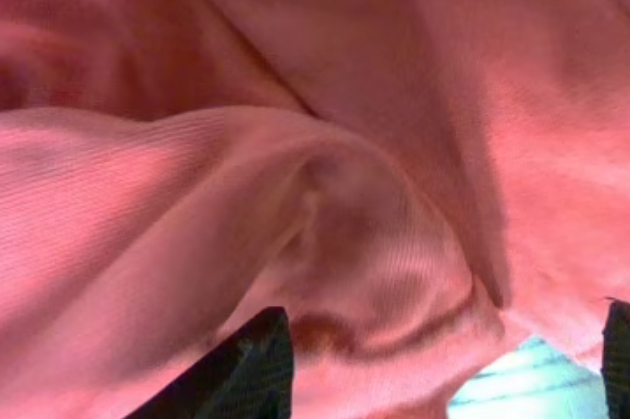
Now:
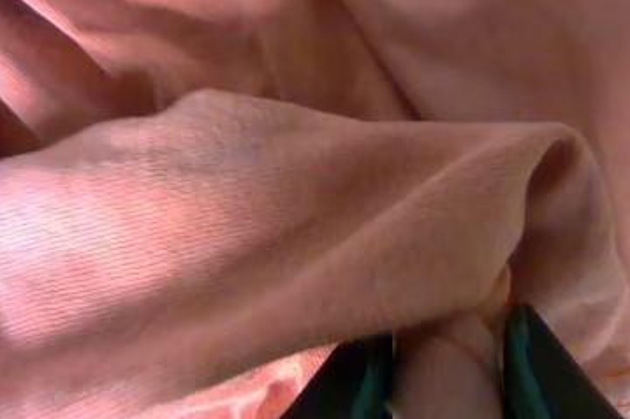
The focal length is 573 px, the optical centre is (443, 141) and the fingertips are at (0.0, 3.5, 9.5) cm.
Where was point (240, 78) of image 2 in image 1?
[99, 48]
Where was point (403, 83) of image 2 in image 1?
[246, 31]
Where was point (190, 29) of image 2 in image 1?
[45, 6]
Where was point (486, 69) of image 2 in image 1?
[321, 6]
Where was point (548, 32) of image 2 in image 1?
out of view
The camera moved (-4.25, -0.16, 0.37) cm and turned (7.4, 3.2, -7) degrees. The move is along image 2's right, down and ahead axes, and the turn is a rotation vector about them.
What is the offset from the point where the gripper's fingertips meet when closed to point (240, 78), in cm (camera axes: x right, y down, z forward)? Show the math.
Match in image 1: (99, 48)
Lens distortion: small
Without the rotation = (99, 48) rotated by (-7.4, -3.2, 7) degrees = (70, 77)
Parallax in x = 70 - 240 = -170 px
Pixels from centre = 70 - 443 = -373 px
Depth = (focal length * move right - pixels from centre * move ahead) / parallax = (573 * (-4.25) - (-373) * 0.37) / (-170) = (-2435.25 - (-138.01)) / (-170) = -2297.24 / (-170) = 13.5 cm
Right of the camera = (x - centre x) * depth / focal length = (240 - 443) * 13.5 / 573 = -4.8 cm
Down from the camera = (y - centre y) * depth / focal length = (78 - 141) * 13.5 / 573 = -1.5 cm
Offset = (right, down, depth) - fingertips = (-4.8, -1.5, 13.5) - (0.0, 3.5, 9.5) = (-4.8, -5.0, 4.0) cm
Between the fingers? no
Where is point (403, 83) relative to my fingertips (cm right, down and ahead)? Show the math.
Match in image 1: (246, 31)
Lens distortion: small
Without the rotation = (246, 31) rotated by (-7.4, -3.2, 7) degrees = (224, 80)
Parallax in x = 224 - 403 = -179 px
Pixels from centre = 224 - 443 = -219 px
Depth = (focal length * move right - pixels from centre * move ahead) / parallax = (573 * (-4.25) - (-219) * 0.37) / (-179) = (-2435.25 - (-81.03)) / (-179) = -2354.22 / (-179) = 13.2 cm
Right of the camera = (x - centre x) * depth / focal length = (403 - 443) * 13.2 / 573 = -0.9 cm
Down from the camera = (y - centre y) * depth / focal length = (83 - 141) * 13.2 / 573 = -1.3 cm
Offset = (right, down, depth) - fingertips = (-0.9, -1.3, 13.2) - (0.0, 3.5, 9.5) = (-0.9, -4.8, 3.7) cm
Between the fingers? no
